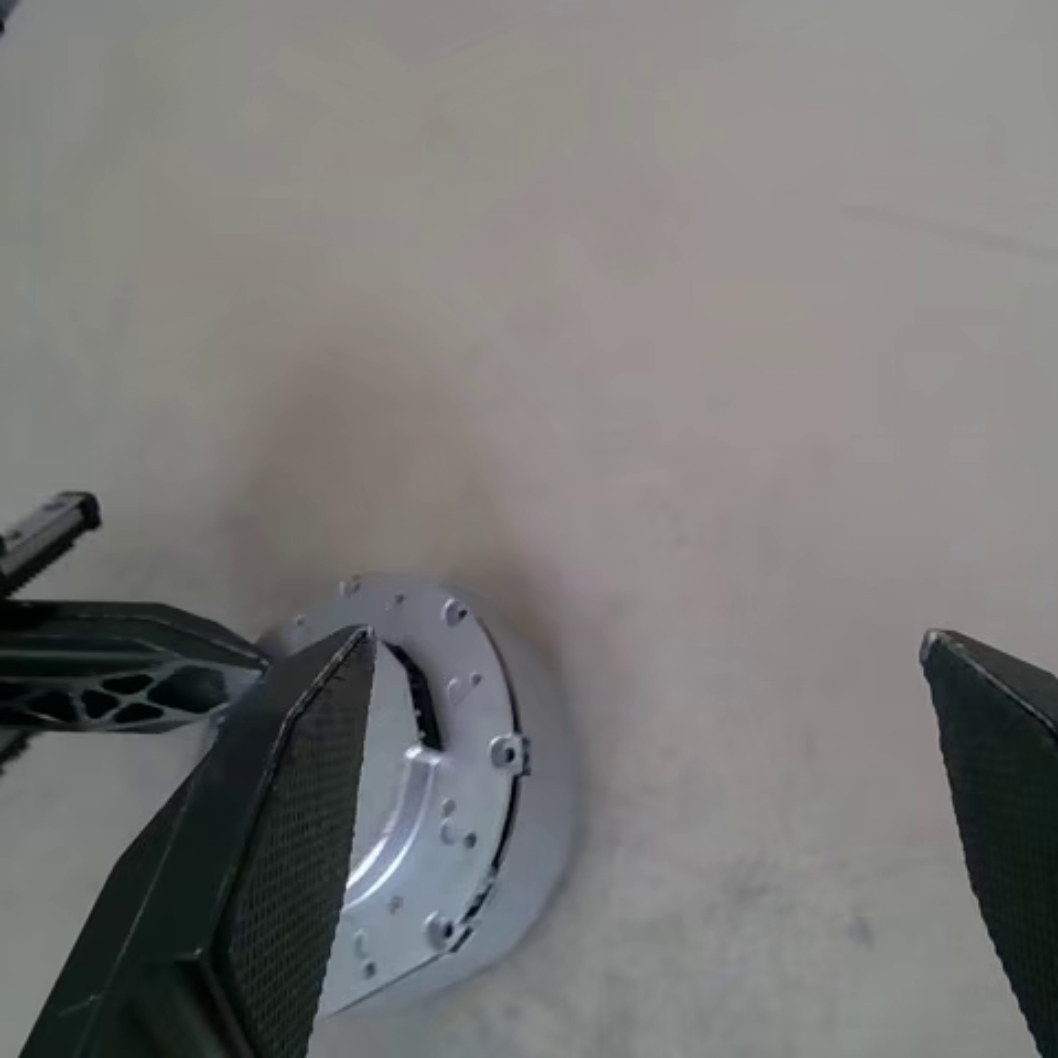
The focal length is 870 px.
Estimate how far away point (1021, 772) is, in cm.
7.9
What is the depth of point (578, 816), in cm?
18.0
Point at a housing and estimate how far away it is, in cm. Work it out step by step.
Pixel: (433, 794)
Edges: (401, 576), (463, 977)
Size in the image = sqrt((463 - 401)^2 + (977 - 576)^2) = 406 px
True size ≈ 8.2 cm
Depth = focal length * true size / size in the image = 870 * 8.2 / 406 = 17.6 cm
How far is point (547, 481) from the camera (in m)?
0.220
